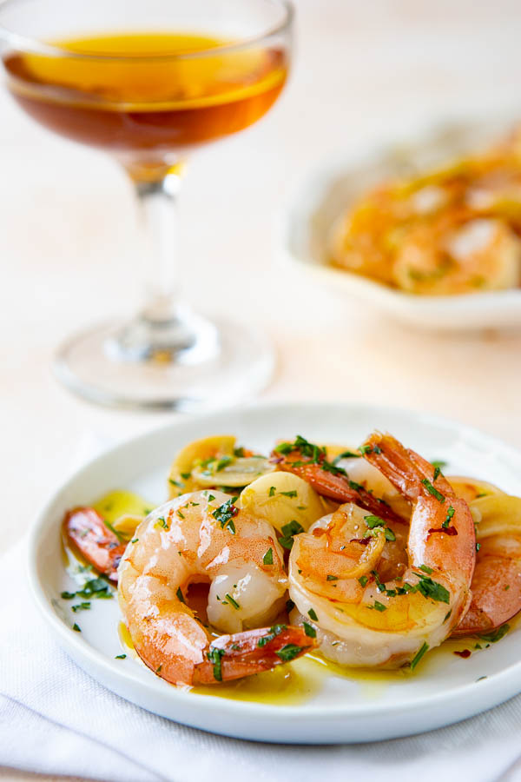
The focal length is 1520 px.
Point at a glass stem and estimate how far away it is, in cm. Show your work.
Position in the image: (161, 281)
Opposite edges: (154, 167), (168, 361)
Apparent span = √((168 − 154)² + (361 − 167)²) = 195 px
Physical span ≈ 6.3 cm
Depth = focal length × physical span / apparent span = 1520 × 6.3 / 195 = 49.1 cm
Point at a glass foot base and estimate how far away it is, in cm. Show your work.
Position in the image: (167, 370)
Opposite edges: (54, 368), (273, 365)
Apparent span = √((273 − 54)² + (368 − 365)²) = 219 px
Physical span ≈ 6.9 cm
Depth = focal length × physical span / apparent span = 1520 × 6.9 / 219 = 47.9 cm
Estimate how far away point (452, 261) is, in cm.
48.8
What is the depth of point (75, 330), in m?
0.512
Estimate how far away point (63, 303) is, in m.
0.529
